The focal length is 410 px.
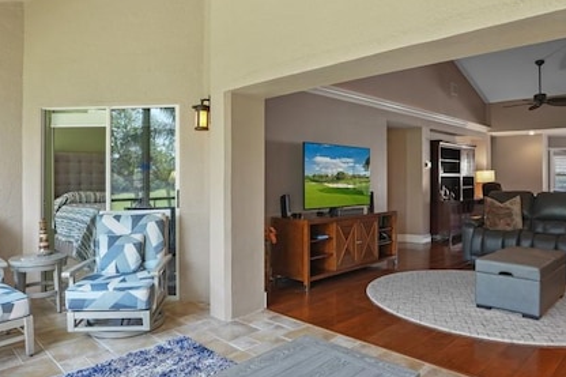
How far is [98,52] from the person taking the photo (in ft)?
14.0

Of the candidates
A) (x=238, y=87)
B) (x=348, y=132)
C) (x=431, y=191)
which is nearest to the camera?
(x=238, y=87)

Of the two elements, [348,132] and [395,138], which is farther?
[395,138]

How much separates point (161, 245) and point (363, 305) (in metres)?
2.14

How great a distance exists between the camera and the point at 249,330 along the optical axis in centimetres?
357

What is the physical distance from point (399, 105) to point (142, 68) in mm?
4410

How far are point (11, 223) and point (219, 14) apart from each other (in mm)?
3040

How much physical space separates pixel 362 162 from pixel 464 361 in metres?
3.58

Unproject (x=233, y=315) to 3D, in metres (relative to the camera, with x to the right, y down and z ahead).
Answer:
(-0.47, 1.18, 3.82)

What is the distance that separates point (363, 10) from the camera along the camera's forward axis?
8.87ft

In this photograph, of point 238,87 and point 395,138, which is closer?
point 238,87

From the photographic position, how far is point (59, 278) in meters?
4.00

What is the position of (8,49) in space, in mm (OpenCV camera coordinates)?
(-2865, -1451, 4140)

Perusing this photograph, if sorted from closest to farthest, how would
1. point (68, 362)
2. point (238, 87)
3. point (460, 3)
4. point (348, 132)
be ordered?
point (460, 3), point (68, 362), point (238, 87), point (348, 132)

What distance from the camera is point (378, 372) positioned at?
6.21 ft

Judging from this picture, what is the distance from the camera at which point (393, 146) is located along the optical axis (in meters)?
8.35

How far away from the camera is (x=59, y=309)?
394 centimetres

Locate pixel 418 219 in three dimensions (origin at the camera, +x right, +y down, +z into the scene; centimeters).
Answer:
(262, 60, 799)

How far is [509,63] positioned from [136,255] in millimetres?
8053

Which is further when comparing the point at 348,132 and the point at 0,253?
the point at 348,132

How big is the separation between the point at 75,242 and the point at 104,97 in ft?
5.41

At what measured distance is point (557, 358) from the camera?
3042 mm

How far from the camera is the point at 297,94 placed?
5348 millimetres
